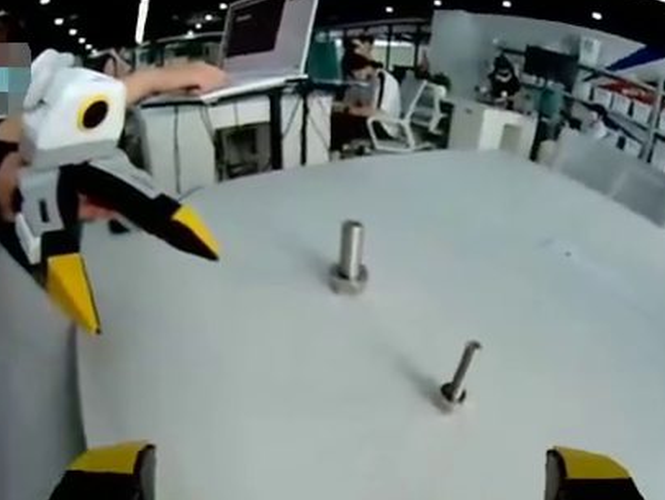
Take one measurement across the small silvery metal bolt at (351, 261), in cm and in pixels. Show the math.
Actual span ~ 6.5 cm
Edges: (344, 293), (361, 224)
Span in the image = sqrt((361 - 344)**2 + (293 - 224)**2) = 71 px
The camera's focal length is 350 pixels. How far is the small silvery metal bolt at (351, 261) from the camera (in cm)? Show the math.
Depth = focal length * actual span / span in the image = 350 * 6.5 / 71 = 32.0 cm
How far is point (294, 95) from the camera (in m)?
1.892
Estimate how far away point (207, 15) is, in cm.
310.1
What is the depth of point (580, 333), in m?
0.290
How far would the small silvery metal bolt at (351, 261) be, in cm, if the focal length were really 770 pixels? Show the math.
Depth = focal length * actual span / span in the image = 770 * 6.5 / 71 = 70.5 cm
